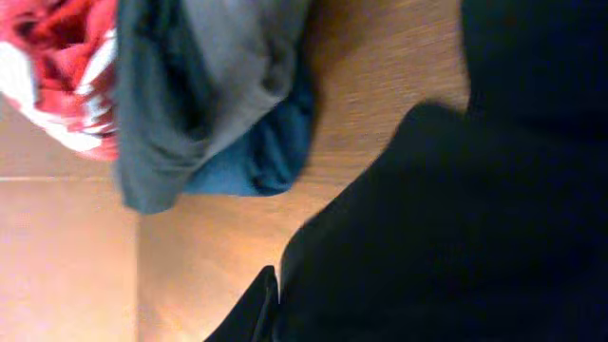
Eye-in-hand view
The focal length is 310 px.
What is the full left/right, up/down, forward/back move of the jaws toward the cloth located at (207, 50)? Round it.

left 6 centimetres, up 6 centimetres and forward 13 centimetres

How far does the garment located at (452, 251) sit to either side of the jaws? Round it.

right 7 centimetres

Tool tip moves 2 centimetres along its heading. Still short of the garment located at (452, 251) afterwards?

yep

